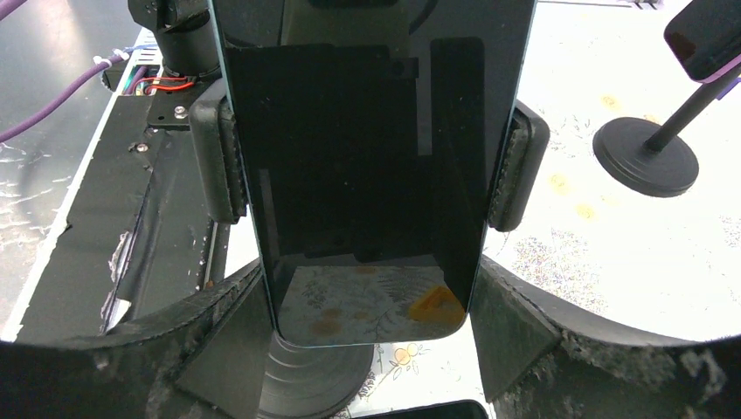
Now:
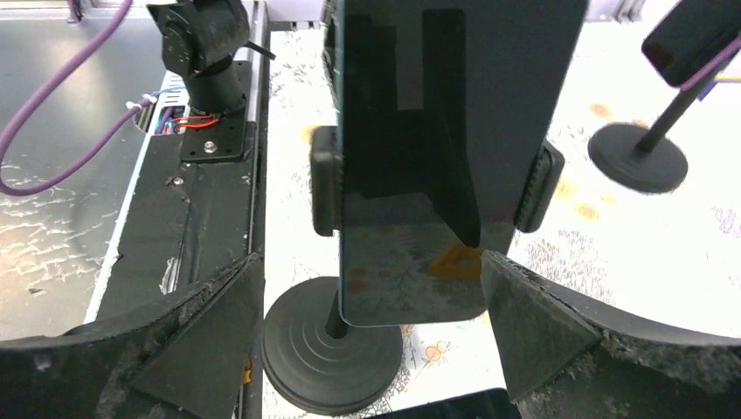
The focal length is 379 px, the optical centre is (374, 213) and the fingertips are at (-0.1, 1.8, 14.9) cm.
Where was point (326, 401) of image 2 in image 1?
[283, 413]
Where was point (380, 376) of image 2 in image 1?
[345, 384]
